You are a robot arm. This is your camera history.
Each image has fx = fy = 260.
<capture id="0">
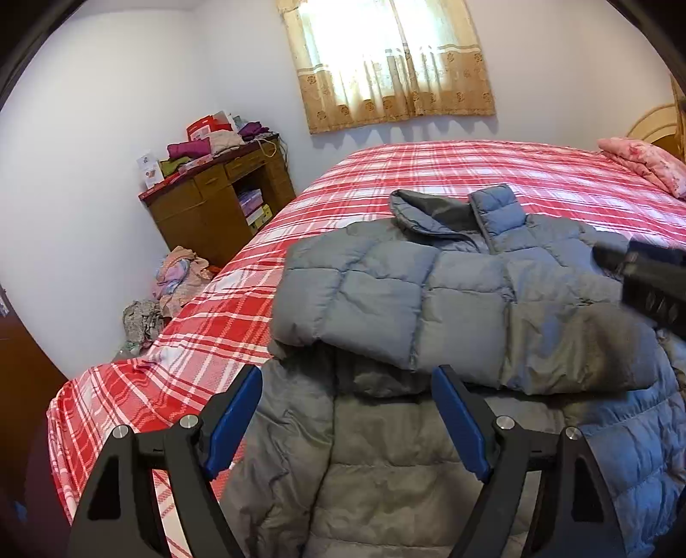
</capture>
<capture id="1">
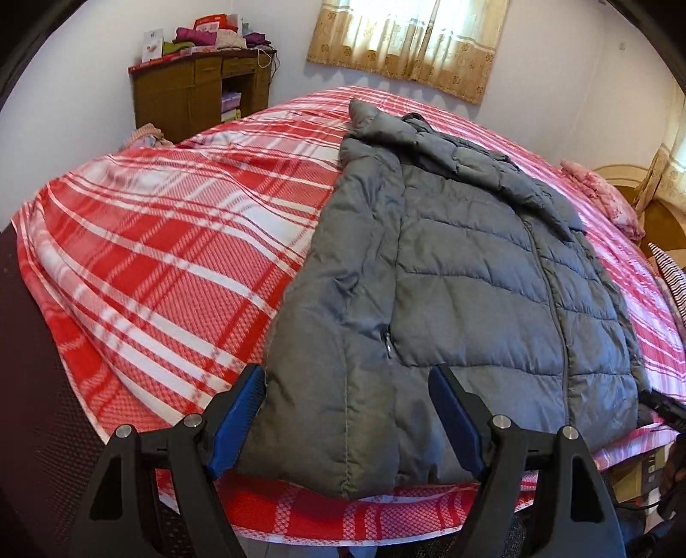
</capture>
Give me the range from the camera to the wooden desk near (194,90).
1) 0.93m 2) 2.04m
1) 0.93m
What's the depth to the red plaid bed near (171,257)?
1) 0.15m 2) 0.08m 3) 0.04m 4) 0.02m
1) 0.15m
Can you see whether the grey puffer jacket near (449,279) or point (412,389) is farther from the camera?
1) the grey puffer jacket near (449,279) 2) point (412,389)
1) the grey puffer jacket near (449,279)
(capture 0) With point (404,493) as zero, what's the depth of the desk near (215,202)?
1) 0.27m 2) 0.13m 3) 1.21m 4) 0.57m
3) 1.21m
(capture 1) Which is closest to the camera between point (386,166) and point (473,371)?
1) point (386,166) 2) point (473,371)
2) point (473,371)
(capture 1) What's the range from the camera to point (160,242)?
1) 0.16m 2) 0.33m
1) 0.16m
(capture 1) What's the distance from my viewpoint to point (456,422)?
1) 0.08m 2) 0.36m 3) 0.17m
1) 0.08m
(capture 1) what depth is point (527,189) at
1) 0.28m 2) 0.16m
1) 0.28m
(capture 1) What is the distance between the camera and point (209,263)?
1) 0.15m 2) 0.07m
1) 0.15m
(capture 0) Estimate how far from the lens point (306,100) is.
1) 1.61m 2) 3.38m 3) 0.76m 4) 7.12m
1) 1.61m
